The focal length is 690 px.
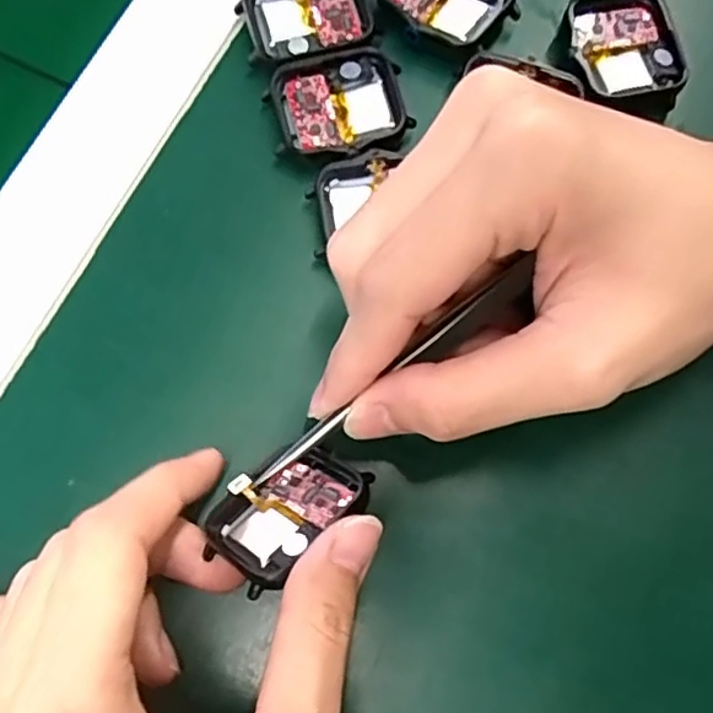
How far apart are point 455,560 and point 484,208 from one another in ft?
0.387

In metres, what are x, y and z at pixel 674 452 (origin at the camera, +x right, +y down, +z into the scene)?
(0.103, 0.031, 0.226)

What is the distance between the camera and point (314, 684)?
0.528 feet

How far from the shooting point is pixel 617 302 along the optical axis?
0.175 metres

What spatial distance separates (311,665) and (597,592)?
0.104 meters

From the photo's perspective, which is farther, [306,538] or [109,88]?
[109,88]

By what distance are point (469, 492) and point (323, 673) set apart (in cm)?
8.8

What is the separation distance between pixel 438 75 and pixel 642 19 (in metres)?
0.076

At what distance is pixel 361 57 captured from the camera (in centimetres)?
25.6

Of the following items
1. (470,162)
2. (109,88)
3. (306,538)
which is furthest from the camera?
(109,88)

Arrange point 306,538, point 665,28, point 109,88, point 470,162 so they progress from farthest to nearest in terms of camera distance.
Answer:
point 109,88 > point 665,28 > point 306,538 > point 470,162

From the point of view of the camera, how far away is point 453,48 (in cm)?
25.6

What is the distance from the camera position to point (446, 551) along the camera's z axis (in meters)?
0.226

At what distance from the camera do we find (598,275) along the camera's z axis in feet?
0.575

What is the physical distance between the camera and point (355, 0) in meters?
0.265

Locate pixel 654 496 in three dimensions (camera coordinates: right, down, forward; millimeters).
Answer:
(97, 46, 224)

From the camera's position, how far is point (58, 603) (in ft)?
0.482

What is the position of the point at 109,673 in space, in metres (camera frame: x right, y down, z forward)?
(-0.053, 0.069, 0.144)

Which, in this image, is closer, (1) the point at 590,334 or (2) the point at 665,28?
(1) the point at 590,334

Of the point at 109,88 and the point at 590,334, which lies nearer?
the point at 590,334

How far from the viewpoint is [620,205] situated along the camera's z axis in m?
0.166

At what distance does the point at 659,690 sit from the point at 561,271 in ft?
0.440

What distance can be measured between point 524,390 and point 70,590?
11.9cm
